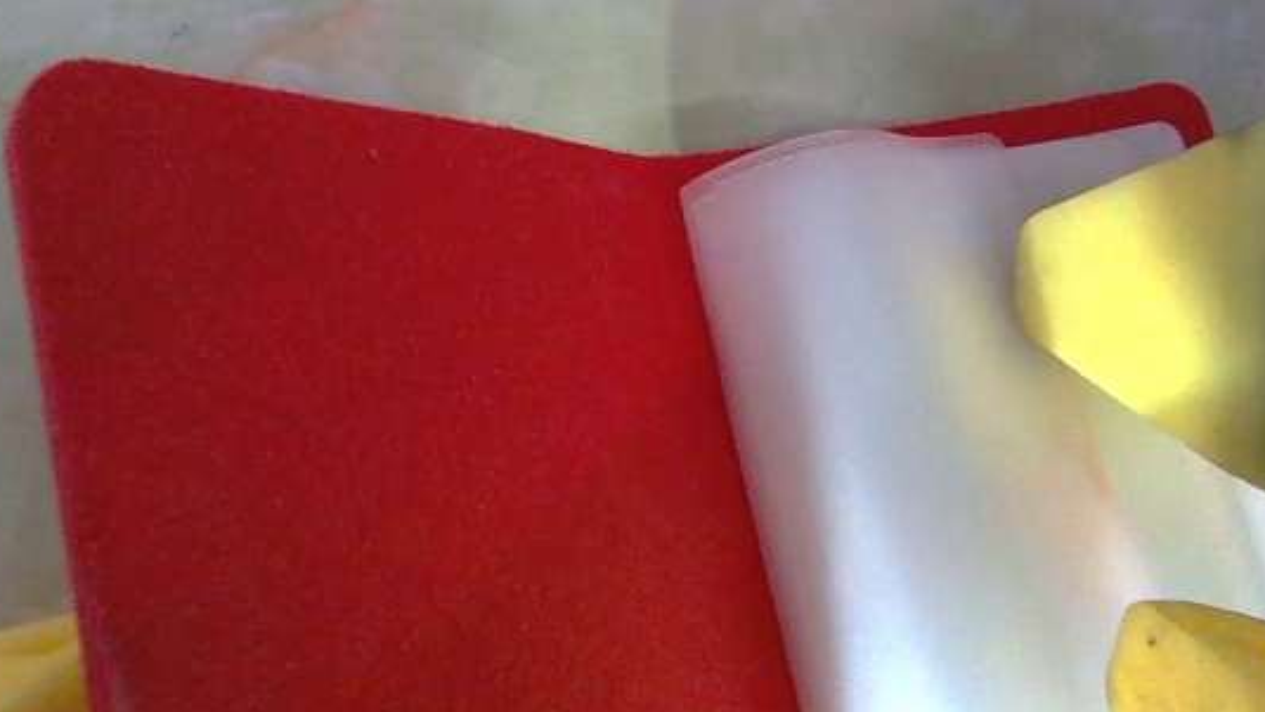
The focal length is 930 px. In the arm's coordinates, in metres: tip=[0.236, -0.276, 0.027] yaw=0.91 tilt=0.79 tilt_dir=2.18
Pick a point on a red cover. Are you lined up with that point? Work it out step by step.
Red cover: pixel (405, 514)
Going straight down, the gripper lands at: (632, 584)
Gap right in the image ~ -0.025 m
Gap up in the image ~ 0.007 m
Image right, in the arm's axes = (cos(yaw), sin(yaw)) = (cos(0.91), sin(0.91)) = (0.614, 0.790)
Image up, in the arm's axes = (-sin(yaw), cos(yaw)) = (-0.790, 0.614)
Move = gap right * image right + gap up * image up = -0.025 * (0.614, 0.790) + 0.007 * (-0.790, 0.614) = (-0.021, -0.015) m
Goal = tip + move = (0.236, -0.276) + (-0.021, -0.015) = (0.215, -0.291) m
Length of the move = sqrt((-0.021)**2 + (-0.015)**2) = 0.026 m
Lined up (within 0.02 m)? 0.026 >= 0.02, so no
